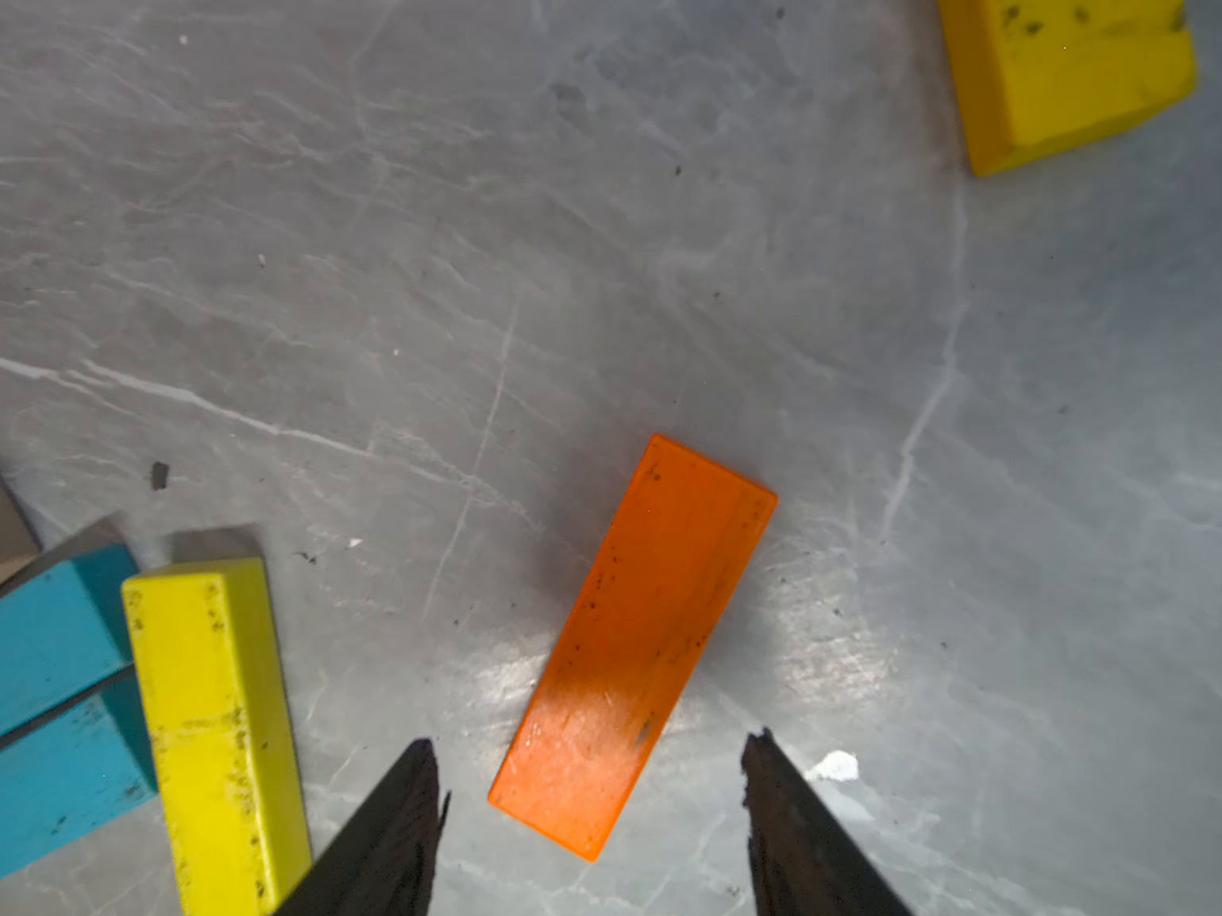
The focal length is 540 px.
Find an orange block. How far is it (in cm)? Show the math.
Location: (686, 530)
Opposite edges: (535, 829), (717, 465)
Size in pixels = √((717 - 535)² + (829 - 465)²) = 407 px
True size ≈ 8.8 cm
Depth = focal length · true size / size in pixels = 540 · 8.8 / 407 = 11.7 cm
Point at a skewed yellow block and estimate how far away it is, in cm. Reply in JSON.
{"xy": [199, 606], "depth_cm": 13.0}
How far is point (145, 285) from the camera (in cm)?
13.9
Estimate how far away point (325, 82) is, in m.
0.127
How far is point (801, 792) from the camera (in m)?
0.078
